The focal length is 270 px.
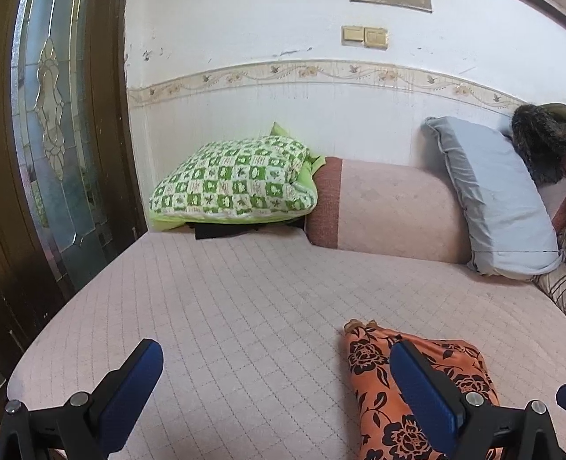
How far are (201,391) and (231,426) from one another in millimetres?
75

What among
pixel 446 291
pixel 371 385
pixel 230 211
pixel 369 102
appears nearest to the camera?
pixel 371 385

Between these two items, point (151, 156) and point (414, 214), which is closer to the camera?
point (414, 214)

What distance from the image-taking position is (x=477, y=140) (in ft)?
2.315

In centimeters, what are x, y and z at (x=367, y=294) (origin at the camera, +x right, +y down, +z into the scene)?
(18.9, 13.9, 56.8)

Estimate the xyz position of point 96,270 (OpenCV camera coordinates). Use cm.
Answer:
(-80.2, 15.3, 96.0)

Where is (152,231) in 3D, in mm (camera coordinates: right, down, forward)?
(-439, -4, 844)

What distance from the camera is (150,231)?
0.846 meters

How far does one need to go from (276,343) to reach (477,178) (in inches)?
27.41

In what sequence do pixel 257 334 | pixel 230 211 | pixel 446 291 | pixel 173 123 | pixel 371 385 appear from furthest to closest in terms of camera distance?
pixel 173 123
pixel 230 211
pixel 446 291
pixel 257 334
pixel 371 385

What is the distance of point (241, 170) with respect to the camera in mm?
690

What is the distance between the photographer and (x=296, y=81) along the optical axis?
934 millimetres

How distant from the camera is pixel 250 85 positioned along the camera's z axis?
3.199 feet

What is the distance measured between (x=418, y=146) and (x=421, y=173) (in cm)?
16.0

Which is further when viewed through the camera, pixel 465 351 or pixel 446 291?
pixel 446 291

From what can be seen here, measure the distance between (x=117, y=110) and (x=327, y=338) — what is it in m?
1.233

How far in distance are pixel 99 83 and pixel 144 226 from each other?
75.3cm

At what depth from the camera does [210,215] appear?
733 mm

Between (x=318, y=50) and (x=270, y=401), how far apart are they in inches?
42.74

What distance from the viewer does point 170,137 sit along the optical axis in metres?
1.143

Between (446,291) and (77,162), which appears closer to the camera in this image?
(446,291)

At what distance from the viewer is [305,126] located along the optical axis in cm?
100.0

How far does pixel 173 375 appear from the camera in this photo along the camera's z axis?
0.358 meters
